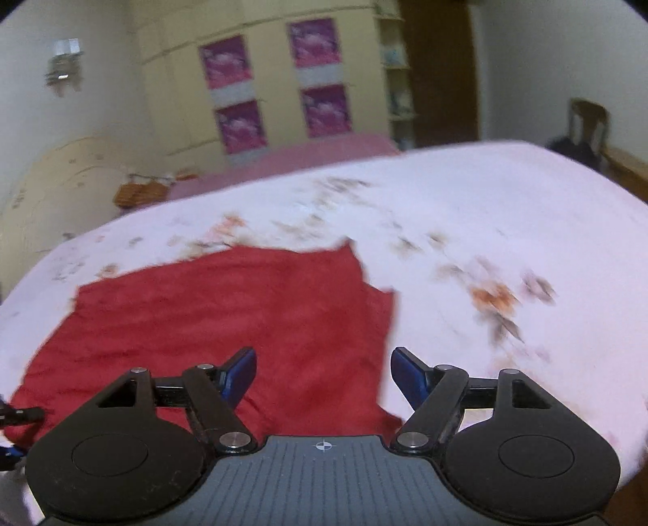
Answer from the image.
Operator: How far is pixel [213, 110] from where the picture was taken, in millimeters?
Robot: The z-distance from the camera to pixel [213, 110] is 2178 mm.
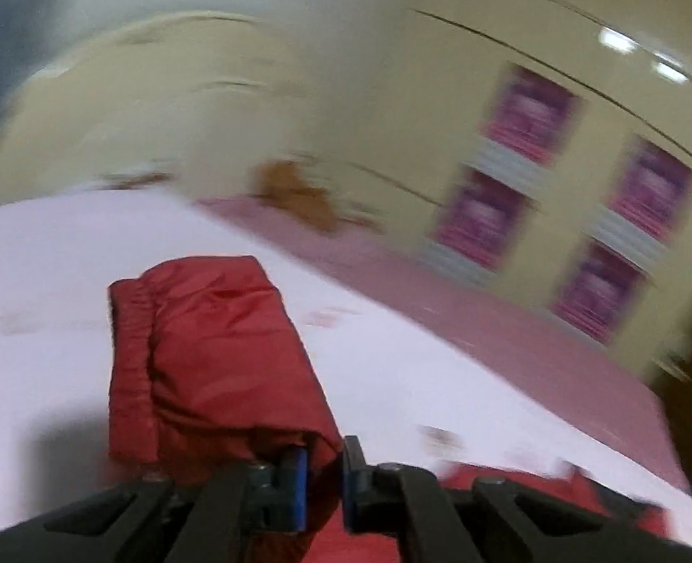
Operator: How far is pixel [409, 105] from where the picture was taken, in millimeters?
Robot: The z-distance from the camera to pixel [409, 105] is 2366 mm.
